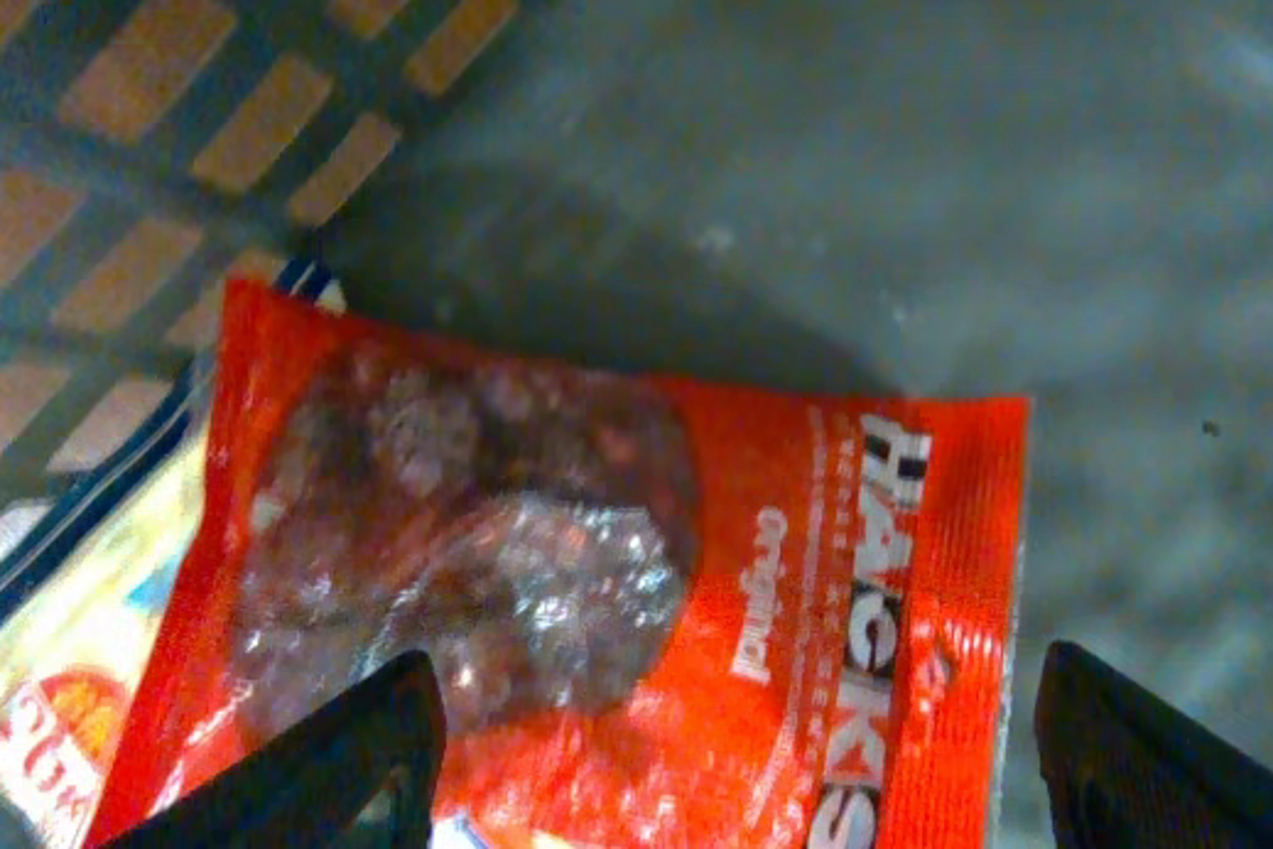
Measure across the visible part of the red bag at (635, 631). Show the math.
Real size ≈ 15.2 cm
Endpoints: (186, 564), (1006, 687)
Size in pixels = sqrt((1006 - 186)^2 + (687 - 564)^2) = 829 px
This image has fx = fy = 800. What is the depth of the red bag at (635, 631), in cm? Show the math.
Distance from the camera = focal length * real size / size in pixels = 800 * 15.2 / 829 = 14.7 cm
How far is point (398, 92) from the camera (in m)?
0.153
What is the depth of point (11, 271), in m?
0.120
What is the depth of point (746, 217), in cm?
18.0
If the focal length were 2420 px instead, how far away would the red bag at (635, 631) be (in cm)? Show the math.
Distance from the camera = focal length * real size / size in pixels = 2420 * 15.2 / 829 = 44.4 cm
